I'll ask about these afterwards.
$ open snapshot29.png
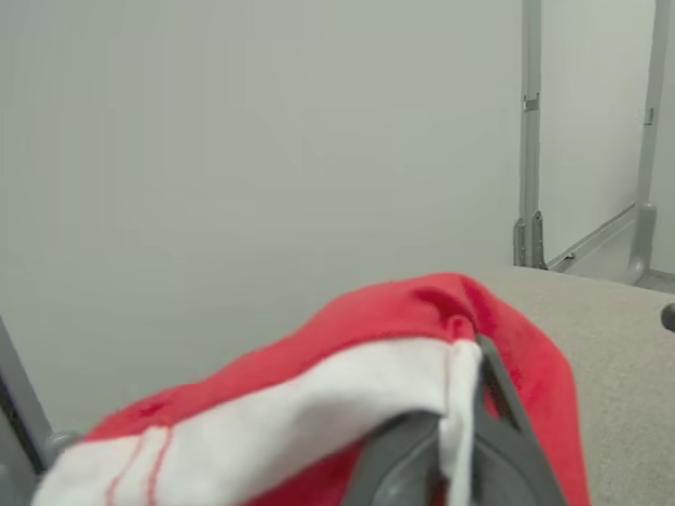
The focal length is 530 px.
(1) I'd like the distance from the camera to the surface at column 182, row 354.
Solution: 75.3 cm
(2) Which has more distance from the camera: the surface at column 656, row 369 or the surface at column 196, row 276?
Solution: The surface at column 196, row 276
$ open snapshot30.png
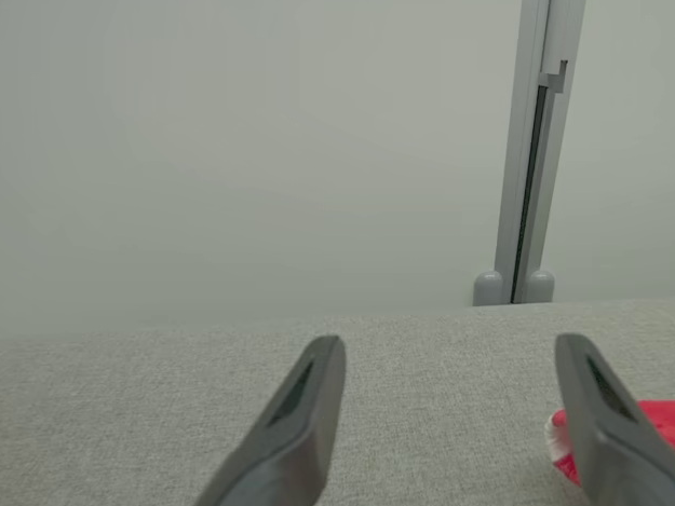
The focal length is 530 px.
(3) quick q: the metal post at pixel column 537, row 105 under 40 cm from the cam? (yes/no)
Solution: No
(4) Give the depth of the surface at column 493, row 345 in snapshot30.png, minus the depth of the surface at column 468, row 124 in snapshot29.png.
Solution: -74.1 cm
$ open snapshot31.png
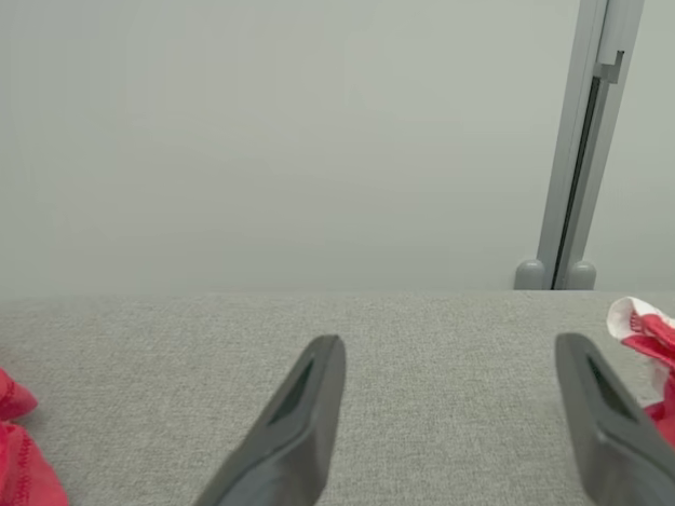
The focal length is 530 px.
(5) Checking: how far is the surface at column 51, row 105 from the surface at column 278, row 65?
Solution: 24.6 cm
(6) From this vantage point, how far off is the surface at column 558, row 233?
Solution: 67.6 cm
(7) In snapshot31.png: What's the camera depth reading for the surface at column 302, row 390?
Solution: 9.0 cm
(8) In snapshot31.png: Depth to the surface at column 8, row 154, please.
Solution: 68.9 cm
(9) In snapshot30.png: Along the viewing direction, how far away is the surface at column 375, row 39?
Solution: 59.2 cm
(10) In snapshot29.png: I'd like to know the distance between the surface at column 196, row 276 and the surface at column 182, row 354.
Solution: 10.5 cm
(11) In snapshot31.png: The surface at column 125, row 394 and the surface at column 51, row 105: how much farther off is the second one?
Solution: 38.0 cm
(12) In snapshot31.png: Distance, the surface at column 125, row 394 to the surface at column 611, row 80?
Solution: 58.7 cm
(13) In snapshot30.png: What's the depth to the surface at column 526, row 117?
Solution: 62.1 cm
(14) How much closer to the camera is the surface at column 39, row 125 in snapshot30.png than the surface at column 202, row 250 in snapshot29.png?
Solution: 11.2 cm
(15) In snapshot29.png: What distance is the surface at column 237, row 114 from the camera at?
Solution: 74.9 cm
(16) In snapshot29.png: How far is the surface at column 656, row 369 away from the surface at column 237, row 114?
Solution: 59.0 cm
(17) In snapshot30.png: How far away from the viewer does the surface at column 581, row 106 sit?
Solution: 60.7 cm
